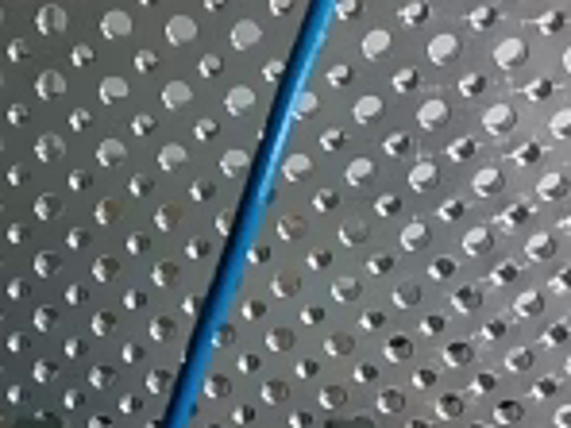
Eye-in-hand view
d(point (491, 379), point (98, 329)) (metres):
0.135
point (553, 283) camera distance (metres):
0.389
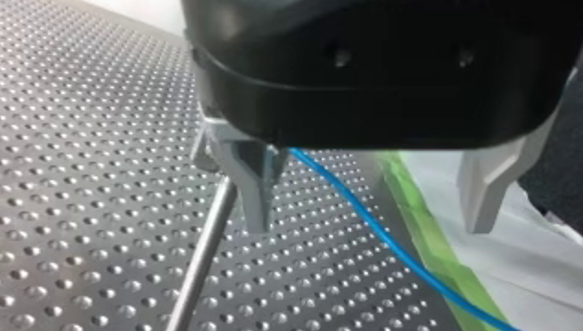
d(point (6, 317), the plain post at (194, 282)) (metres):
0.090
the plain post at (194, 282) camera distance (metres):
0.215
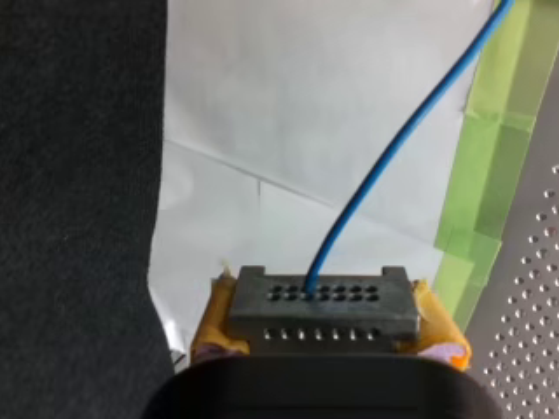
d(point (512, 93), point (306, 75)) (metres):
0.166
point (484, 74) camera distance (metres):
0.380
